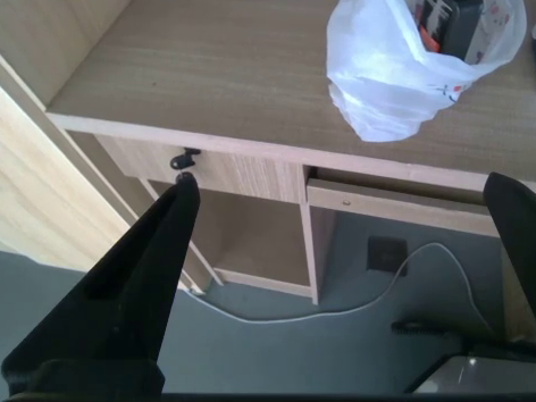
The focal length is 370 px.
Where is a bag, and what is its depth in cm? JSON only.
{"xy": [398, 82], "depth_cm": 34.0}
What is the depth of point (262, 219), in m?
1.028
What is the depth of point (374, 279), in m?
1.048
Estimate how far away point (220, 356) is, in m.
0.977
